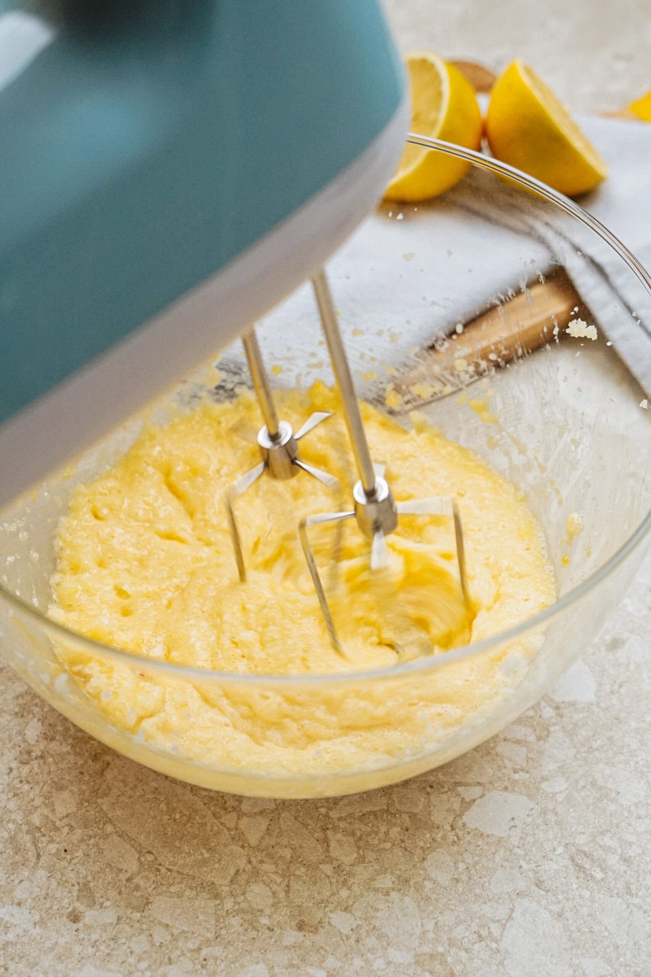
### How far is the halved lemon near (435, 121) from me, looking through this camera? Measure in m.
Approximately 0.630 m.

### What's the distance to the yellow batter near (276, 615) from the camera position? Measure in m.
Somewhere near 0.535 m.

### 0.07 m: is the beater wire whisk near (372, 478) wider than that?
No.

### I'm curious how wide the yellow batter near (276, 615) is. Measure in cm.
Something like 18.9 cm.

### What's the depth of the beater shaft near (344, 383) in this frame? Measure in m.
The camera is 0.424 m from the beater shaft near (344, 383).

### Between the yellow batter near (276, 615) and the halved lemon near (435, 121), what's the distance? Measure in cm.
23.8 cm

